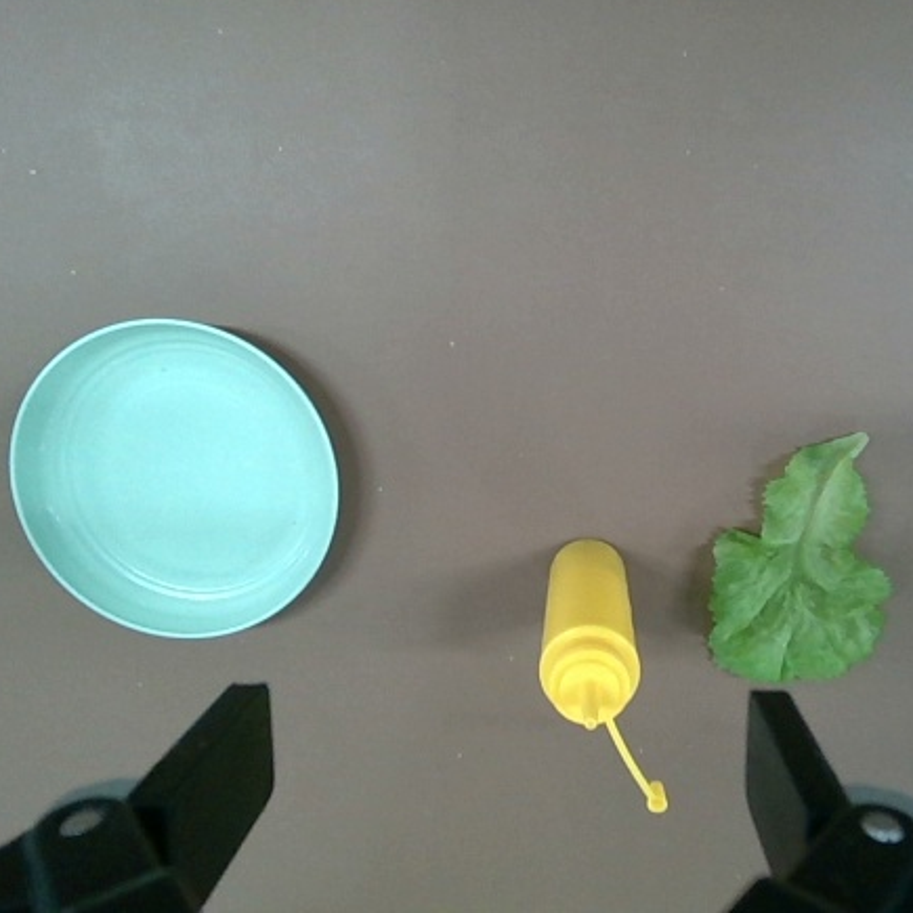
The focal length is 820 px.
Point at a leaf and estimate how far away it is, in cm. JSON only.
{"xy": [796, 603], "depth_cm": 50.5}
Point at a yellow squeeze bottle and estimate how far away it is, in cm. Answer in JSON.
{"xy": [590, 655], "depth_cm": 37.1}
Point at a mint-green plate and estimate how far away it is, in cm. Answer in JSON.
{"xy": [175, 481], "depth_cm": 50.5}
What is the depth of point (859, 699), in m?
0.531
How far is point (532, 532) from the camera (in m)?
0.512
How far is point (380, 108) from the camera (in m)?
0.467
